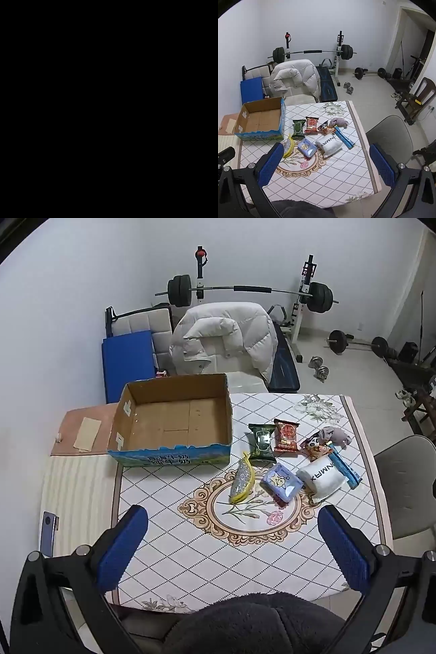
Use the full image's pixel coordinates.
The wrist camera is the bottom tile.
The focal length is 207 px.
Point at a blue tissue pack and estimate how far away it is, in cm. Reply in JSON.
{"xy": [282, 481], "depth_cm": 51.2}
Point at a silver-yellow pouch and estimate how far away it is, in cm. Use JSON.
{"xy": [242, 478], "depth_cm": 51.0}
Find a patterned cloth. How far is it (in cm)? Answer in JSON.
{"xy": [248, 547], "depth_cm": 45.6}
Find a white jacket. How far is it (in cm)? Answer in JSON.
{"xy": [224, 339], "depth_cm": 95.3}
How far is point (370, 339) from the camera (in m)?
2.08
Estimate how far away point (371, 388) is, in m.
1.74
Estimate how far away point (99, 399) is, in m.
0.90
